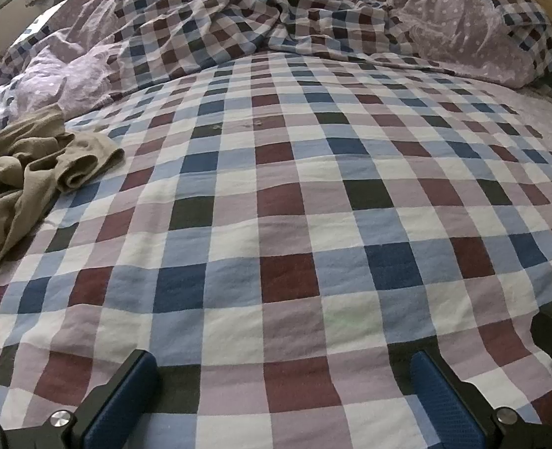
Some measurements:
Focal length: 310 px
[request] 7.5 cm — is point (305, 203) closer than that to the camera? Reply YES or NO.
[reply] NO
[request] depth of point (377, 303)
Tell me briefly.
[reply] Roughly 11.9 cm from the viewpoint.
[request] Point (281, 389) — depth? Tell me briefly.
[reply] The depth is 9.3 cm.
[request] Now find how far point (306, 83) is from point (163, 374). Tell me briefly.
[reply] I'd say 30.8 cm.
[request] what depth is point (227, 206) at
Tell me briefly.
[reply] The camera is 16.5 cm from point (227, 206).
